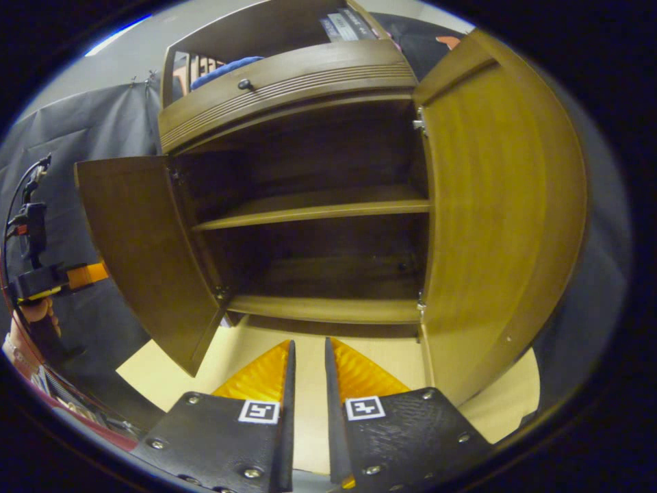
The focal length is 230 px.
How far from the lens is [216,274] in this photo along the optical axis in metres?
0.515

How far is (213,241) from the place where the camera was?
0.518m

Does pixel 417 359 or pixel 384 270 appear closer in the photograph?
pixel 417 359

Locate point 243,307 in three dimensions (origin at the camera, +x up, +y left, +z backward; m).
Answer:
(-0.196, 0.239, -0.567)

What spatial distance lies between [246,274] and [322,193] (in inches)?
15.13

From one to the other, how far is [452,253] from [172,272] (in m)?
0.487

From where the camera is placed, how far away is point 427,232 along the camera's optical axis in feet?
1.216

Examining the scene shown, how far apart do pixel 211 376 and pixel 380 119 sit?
34.98 inches

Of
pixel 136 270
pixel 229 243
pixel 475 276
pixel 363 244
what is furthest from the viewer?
pixel 363 244

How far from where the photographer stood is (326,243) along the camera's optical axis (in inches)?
29.77

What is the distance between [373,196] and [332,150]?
0.234 m

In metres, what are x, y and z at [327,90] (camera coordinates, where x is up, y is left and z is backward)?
(0.270, -0.007, -0.256)

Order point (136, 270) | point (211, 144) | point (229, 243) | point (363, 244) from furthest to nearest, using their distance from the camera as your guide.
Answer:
1. point (363, 244)
2. point (229, 243)
3. point (211, 144)
4. point (136, 270)

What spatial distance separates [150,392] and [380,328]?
28.75 inches

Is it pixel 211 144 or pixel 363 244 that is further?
pixel 363 244

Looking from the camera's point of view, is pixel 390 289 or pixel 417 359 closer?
pixel 417 359

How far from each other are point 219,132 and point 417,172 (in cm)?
39.9

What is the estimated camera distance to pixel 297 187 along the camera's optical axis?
2.029 feet

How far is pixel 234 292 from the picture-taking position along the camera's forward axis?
1.946 ft

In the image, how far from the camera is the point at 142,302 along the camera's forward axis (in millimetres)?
262

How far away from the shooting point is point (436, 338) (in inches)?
12.43

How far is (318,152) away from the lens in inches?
21.83

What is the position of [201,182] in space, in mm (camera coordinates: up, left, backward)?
(181, 305, -450)
